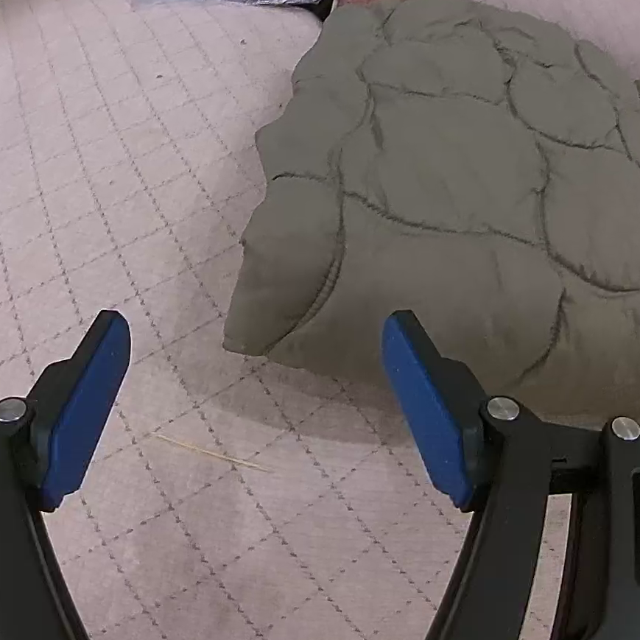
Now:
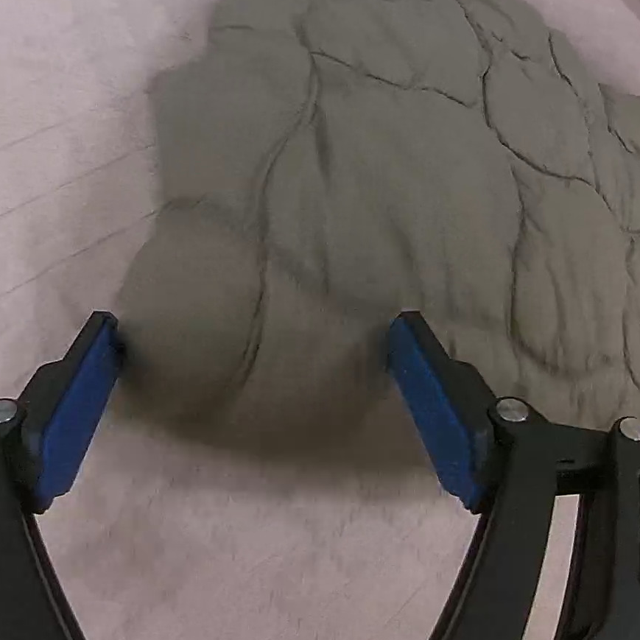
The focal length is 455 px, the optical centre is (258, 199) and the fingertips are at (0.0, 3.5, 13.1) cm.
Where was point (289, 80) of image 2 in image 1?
[352, 101]
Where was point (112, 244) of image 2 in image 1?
[236, 249]
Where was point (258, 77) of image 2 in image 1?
[329, 102]
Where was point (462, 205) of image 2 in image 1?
[486, 169]
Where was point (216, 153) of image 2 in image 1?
[306, 153]
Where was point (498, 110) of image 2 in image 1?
[522, 104]
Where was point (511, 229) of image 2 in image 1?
[536, 179]
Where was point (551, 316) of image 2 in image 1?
[583, 239]
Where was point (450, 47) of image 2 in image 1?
[476, 65]
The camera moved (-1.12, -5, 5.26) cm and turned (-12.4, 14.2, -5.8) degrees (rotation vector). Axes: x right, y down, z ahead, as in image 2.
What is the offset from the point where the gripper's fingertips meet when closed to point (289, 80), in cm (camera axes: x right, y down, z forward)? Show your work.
Match in image 1: (352, 101)
Lens distortion: small
With the camera's turn undone = (352, 101) rotated by (12.4, -14.2, 5.8) degrees = (255, 0)
Disparity in y = 0 - 80 = -80 px
Pixels from centre = 0 - 199 = -199 px
Depth = (focal length * move down - pixels from centre * move ahead) / disparity = (455 * (-5) - (-199) * 5.26) / (-80) = (-2275 - (-1046.74)) / (-80) = -1228.26 / (-80) = 15.4 cm
Right of the camera = (x - centre x) * depth / focal length = (289 - 258) * 15.4 / 455 = 1.0 cm
Down from the camera = (y - centre y) * depth / focal length = (80 - 199) * 15.4 / 455 = -4.0 cm
From the fingertips = (right, down, depth) - fingertips = (1.0, -4.0, 15.4) - (0.0, 3.5, 13.1) = (1.0, -7.5, 2.3) cm
Between the fingers? no
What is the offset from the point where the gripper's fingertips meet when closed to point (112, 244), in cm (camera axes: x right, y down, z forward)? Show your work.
Match in image 1: (236, 249)
Lens distortion: small
With the camera's turn undone = (236, 249) rotated by (12.4, -14.2, 5.8) degrees = (119, 141)
Disparity in y = 141 - 244 = -103 px
Pixels from centre = 141 - 199 = -58 px
Depth = (focal length * move down - pixels from centre * move ahead) / disparity = (455 * (-5) - (-58) * 5.26) / (-103) = (-2275 - (-305.08)) / (-103) = -1969.92 / (-103) = 19.1 cm
Right of the camera ~ -6.4 cm
Down from the camera ~ 2.0 cm
From the fingertips = (right, down, depth) - fingertips = (-6.4, 2.0, 19.1) - (0.0, 3.5, 13.1) = (-6.4, -1.5, 6.0) cm
Between the fingers? no
